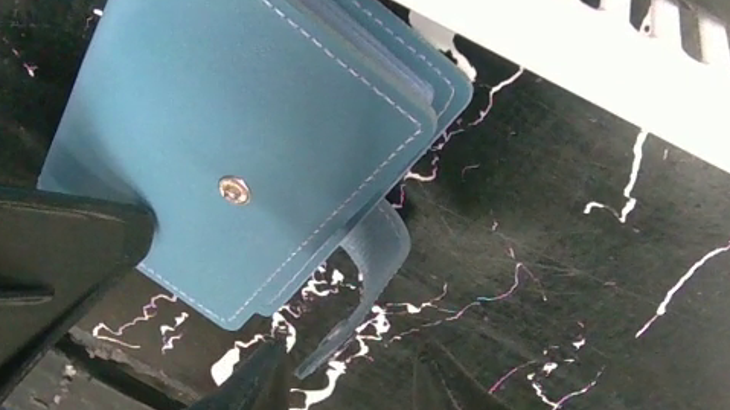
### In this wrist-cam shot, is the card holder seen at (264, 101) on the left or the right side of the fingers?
Left.

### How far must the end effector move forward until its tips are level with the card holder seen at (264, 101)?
3.4 cm.

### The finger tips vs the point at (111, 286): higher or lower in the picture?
Lower.

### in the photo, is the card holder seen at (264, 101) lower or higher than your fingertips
Higher.

